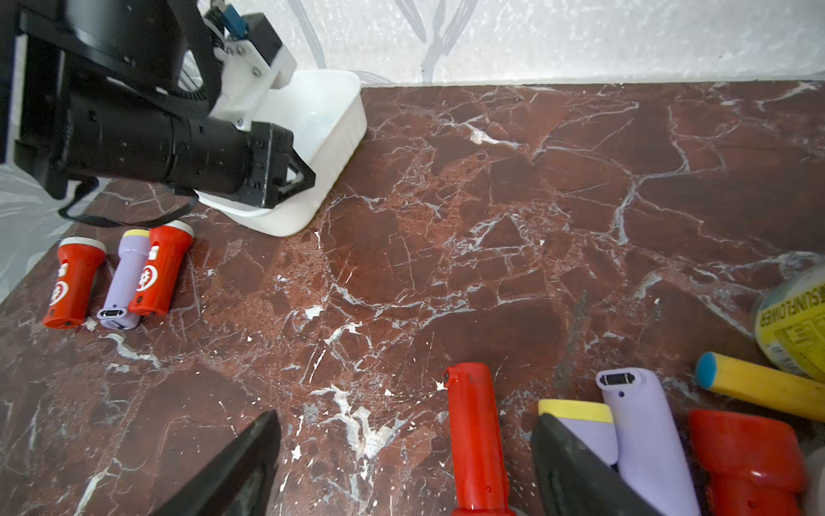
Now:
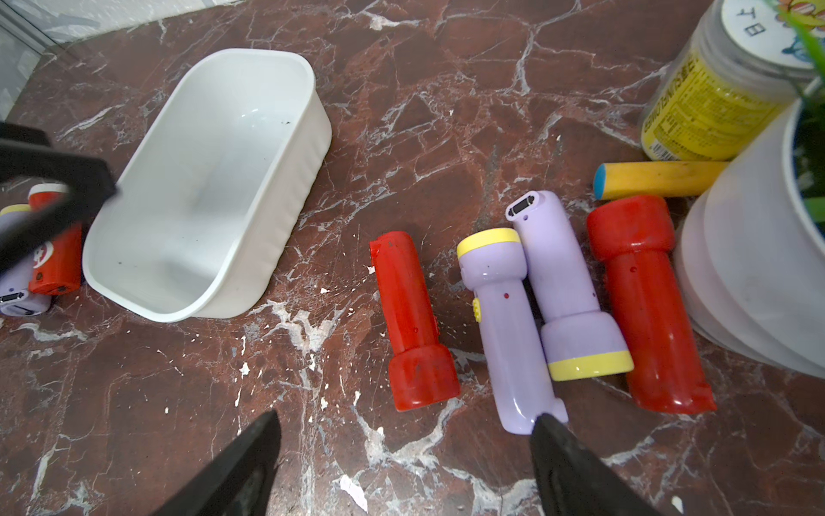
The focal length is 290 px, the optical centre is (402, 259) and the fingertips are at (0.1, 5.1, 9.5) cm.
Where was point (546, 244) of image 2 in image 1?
[644, 435]
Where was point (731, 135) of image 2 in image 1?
out of view
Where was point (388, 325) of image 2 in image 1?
[453, 463]
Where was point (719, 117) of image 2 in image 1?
out of view
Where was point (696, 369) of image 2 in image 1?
out of view
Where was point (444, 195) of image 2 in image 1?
[525, 328]
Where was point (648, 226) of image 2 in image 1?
[774, 460]
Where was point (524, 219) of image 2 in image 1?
[619, 394]
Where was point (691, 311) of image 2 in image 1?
out of view
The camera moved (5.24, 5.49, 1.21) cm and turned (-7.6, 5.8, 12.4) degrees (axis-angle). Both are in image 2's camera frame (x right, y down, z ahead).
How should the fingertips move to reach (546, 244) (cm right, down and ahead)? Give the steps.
Same point in image 1: (644, 435)
Lens distortion: small, but non-square pixels can throw off triangulation
Depth by eye ≈ 20.0 cm
Right of the camera = (x - centre x) × depth / focal length = (546 - 402) × 20.0 / 290 = 9.9 cm
Down from the camera = (y - centre y) × depth / focal length = (244 - 259) × 20.0 / 290 = -1.0 cm
From the fingertips = (right, down, depth) - fingertips = (9.9, -1.0, 20.0) - (0.1, 5.1, 9.5) = (9.8, -6.1, 10.5) cm
Between the fingers? no
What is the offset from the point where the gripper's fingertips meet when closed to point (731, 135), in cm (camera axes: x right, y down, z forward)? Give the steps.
Same point in image 1: out of view, so can't triangulate
Depth by eye ≈ 18.4 cm
Right of the camera ≈ 20.9 cm
Down from the camera ≈ -7.4 cm
From the fingertips = (right, down, depth) - fingertips = (20.9, -7.4, 18.4) - (0.1, 5.1, 9.5) = (20.8, -12.5, 8.9) cm
Between the fingers? no
